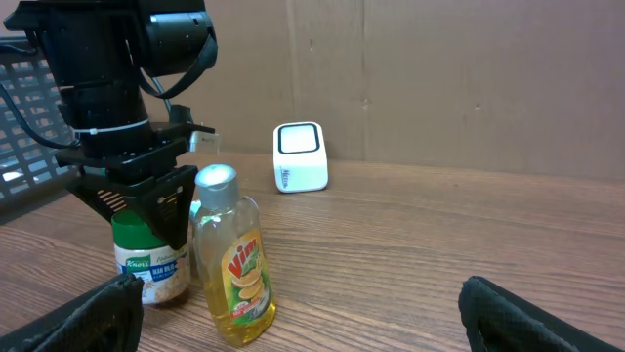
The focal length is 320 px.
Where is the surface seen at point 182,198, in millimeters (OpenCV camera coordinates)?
(-119, 23, 295)

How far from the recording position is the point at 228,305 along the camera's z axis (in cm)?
26.6

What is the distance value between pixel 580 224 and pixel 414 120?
28.6cm

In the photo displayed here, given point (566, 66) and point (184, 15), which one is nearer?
point (184, 15)

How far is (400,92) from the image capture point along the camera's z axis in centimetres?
56.7

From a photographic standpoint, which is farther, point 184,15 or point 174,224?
point 174,224

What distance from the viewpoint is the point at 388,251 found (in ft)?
1.273

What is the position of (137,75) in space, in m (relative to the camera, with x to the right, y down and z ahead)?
(-0.144, -0.082, 0.262)

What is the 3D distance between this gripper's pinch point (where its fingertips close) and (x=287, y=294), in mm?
262

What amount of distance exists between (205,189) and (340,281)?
0.637 feet

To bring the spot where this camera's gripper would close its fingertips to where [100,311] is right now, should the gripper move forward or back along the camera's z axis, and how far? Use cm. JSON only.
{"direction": "back", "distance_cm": 1.9}

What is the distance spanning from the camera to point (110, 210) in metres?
0.303

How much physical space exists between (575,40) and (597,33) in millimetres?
23

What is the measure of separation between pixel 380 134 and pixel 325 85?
0.142m

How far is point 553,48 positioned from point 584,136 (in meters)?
0.147

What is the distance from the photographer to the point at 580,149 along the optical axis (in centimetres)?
49.7

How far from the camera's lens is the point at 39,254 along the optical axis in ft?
1.433

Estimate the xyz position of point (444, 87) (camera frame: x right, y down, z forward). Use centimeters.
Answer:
(23.0, -14.8, 53.6)

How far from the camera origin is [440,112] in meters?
0.555

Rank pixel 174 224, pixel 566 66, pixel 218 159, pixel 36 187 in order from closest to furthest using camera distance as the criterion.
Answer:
1. pixel 174 224
2. pixel 566 66
3. pixel 36 187
4. pixel 218 159

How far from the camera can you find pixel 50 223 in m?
0.513

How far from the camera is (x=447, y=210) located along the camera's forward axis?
18.14 inches

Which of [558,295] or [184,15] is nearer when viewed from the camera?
[184,15]

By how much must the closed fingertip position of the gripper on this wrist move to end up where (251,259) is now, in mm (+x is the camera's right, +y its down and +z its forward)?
(-48, 35, 166)

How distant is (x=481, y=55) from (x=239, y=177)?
47.0 cm

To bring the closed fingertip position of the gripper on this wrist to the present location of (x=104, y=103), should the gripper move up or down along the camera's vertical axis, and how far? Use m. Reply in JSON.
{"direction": "up", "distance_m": 0.089}

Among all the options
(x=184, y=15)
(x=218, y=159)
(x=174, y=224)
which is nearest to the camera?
(x=184, y=15)
